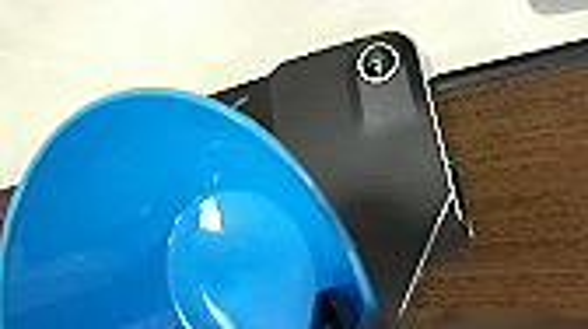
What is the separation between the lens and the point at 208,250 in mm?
190

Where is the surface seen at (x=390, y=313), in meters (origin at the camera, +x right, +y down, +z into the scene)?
(0.113, 0.173, 0.367)

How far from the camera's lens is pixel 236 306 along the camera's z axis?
0.18m

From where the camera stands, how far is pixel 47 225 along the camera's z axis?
6.40 inches

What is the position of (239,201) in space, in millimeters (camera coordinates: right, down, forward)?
(-31, 22, 185)

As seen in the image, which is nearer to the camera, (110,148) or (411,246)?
(110,148)

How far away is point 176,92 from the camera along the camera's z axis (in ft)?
0.43

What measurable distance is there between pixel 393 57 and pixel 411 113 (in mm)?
82

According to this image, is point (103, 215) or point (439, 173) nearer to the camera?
point (103, 215)

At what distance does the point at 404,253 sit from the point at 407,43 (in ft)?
0.90

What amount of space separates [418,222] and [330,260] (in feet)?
0.95

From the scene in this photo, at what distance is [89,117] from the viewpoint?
14.5 cm

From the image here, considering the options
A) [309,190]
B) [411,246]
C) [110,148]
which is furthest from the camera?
[411,246]

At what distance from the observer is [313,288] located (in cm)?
16.2

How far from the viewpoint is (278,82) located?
49.7cm

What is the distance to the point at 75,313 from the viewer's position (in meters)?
0.17

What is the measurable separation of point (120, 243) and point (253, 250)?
0.08 m

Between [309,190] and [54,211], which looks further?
[54,211]

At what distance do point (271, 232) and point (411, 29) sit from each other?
0.57 m

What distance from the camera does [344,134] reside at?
0.45 m

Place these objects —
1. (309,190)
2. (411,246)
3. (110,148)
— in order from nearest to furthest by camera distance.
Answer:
(309,190)
(110,148)
(411,246)

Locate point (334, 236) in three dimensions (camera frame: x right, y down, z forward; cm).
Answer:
(1.6, 2.7, 12.0)

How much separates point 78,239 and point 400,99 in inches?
15.08
